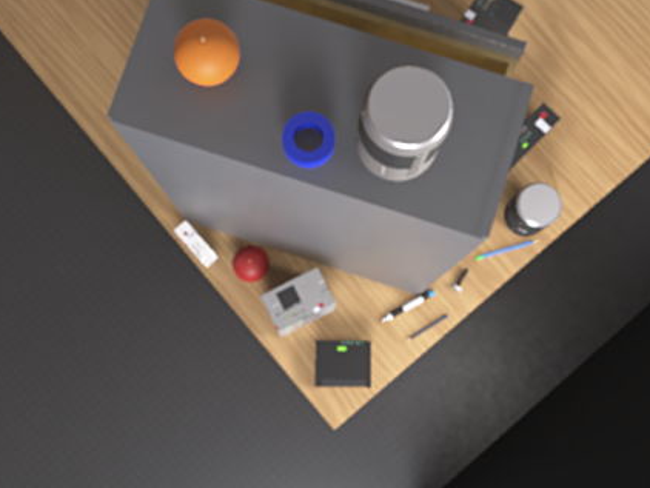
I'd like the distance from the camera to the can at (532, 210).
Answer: 147 centimeters
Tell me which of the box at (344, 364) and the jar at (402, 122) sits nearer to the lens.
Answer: the jar
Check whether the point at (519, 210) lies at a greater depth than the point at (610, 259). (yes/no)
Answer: no
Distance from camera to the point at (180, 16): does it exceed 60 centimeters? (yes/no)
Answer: yes
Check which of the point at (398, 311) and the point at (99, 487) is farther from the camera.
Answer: the point at (99, 487)
